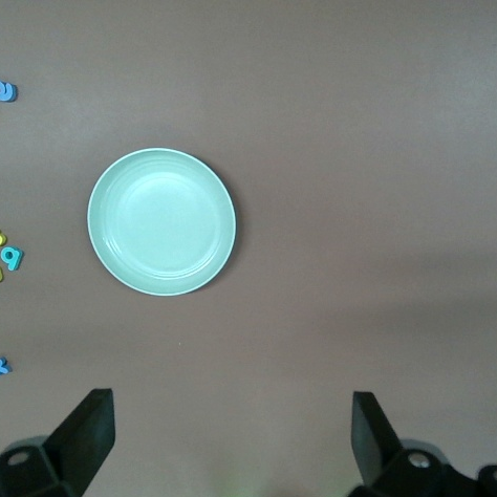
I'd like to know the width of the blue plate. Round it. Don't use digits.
Twenty centimetres.
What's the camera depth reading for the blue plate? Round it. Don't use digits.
Fifty-six centimetres.
